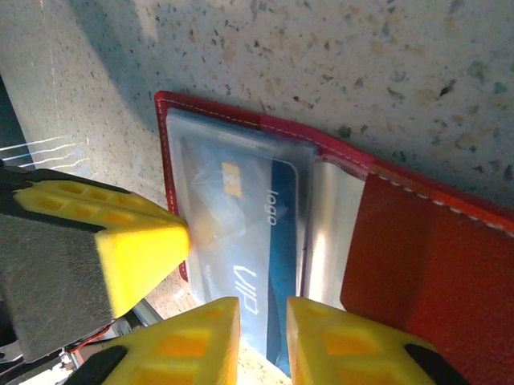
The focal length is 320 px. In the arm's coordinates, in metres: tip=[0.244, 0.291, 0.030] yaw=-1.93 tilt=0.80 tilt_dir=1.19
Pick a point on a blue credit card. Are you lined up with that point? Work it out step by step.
Blue credit card: at (283, 228)
Going straight down, the gripper lands at: (288, 293)
Error right in the picture ~ -0.002 m
Error up in the picture ~ 0.023 m
Picture right, in the arm's axes = (cos(yaw), sin(yaw)) = (cos(-1.93), sin(-1.93)) = (-0.352, -0.936)
Picture up, in the arm's axes = (-sin(yaw), cos(yaw)) = (0.936, -0.352)
Move = error right * picture right + error up * picture up = -0.002 * (-0.352, -0.936) + 0.023 * (0.936, -0.352) = (0.022, -0.006) m
Goal = tip + move = (0.244, 0.291) + (0.022, -0.006) = (0.266, 0.285) m
Length of the move = sqrt(0.022**2 + (-0.006)**2) = 0.023 m
Lined up (within 0.02 m)? 0.023 >= 0.02, so no
